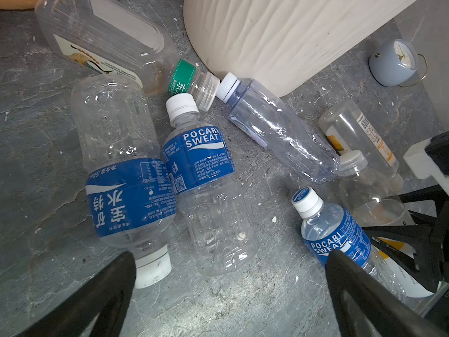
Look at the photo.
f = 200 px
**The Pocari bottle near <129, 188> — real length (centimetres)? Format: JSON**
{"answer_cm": 16.1}

